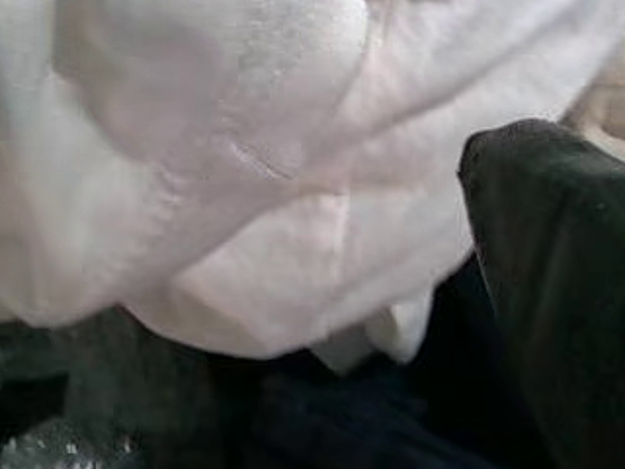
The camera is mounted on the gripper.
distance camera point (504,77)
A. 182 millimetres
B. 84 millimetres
A.
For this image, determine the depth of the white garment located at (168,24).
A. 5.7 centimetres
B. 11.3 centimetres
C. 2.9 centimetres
B.
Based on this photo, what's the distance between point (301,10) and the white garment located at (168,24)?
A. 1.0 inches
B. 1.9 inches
A.
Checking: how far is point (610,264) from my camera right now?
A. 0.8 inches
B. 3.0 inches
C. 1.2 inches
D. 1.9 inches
B.
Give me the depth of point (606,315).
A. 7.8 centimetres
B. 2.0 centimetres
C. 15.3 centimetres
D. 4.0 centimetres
A.
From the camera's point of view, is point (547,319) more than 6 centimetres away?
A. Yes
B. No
A.
